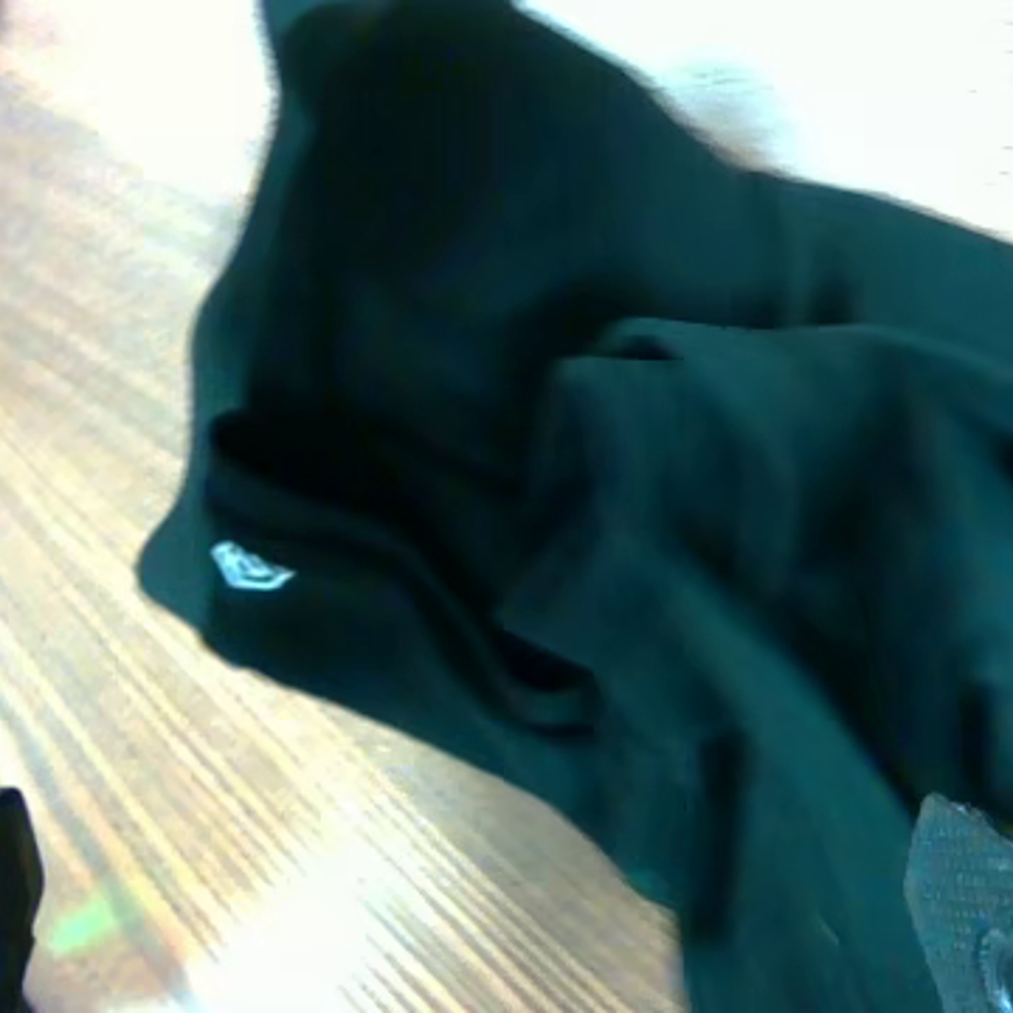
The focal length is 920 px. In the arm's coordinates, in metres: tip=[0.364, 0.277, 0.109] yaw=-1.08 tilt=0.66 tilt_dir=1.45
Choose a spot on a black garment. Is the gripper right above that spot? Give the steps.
Black garment: at (870, 564)
Going straight down, the gripper lands at: (796, 637)
Error right in the picture ≈ 0.017 m
Error up in the picture ≈ 0.019 m
Picture right, in the arm's axes = (cos(yaw), sin(yaw)) = (cos(-1.08), sin(-1.08)) = (0.471, -0.882)
Picture up, in the arm's axes = (-sin(yaw), cos(yaw)) = (0.882, 0.471)
Move = error right × picture right + error up × picture up = 0.017 × (0.471, -0.882) + 0.019 × (0.882, 0.471) = (0.025, -0.006) m
Target = tip + move = (0.364, 0.277) + (0.025, -0.006) = (0.389, 0.271) m
Length of the move = √(0.025² + (-0.006)²) = 0.026 m
Lined up (within 0.02 m)? 0.026 ≥ 0.02, so no
